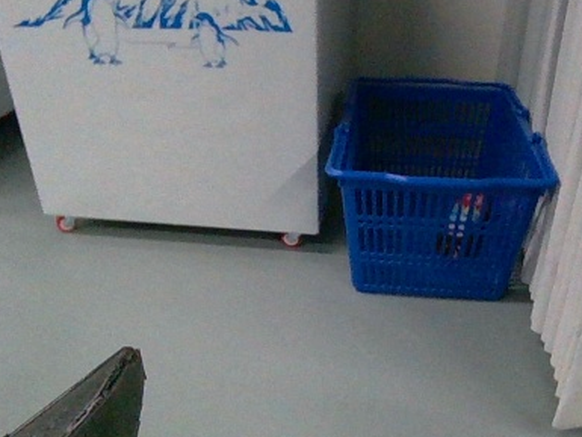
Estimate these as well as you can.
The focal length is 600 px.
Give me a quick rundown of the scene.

A white cabinet with a penguin drawing stands on casters on a plain grey floor. To its right is a blue plastic basket with a few small red and white items visible through its slats, next to a white curtain. A dark gripper part pokes in at the lower left.

Can you tell if the spot at pixel 558,419 is closer to the camera than the spot at pixel 312,83?

yes

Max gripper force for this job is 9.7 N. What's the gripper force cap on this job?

The gripper force is capped at 9.7 N.

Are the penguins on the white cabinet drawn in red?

No, the penguins are drawn in blue.

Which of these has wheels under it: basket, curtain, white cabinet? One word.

Cabinet

